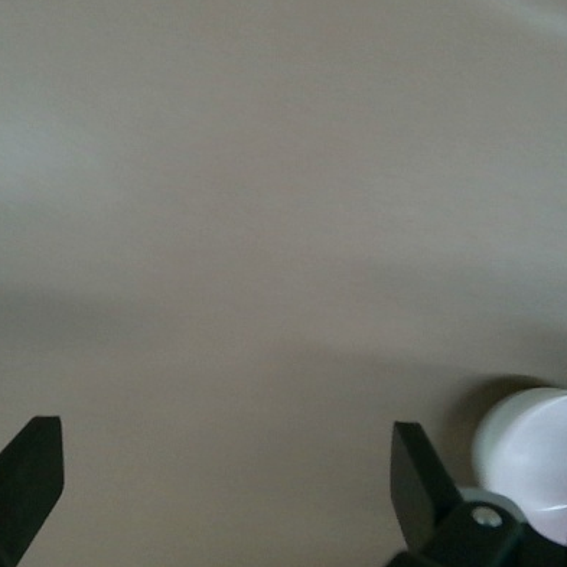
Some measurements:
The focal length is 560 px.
How far must you still advance to be level with the white bowl seen at column 492, row 443? Roughly is fine.
Around 214 millimetres to go.
Should the end effector go left or right so it's aligned with the white bowl seen at column 492, row 443?
Right, I think.
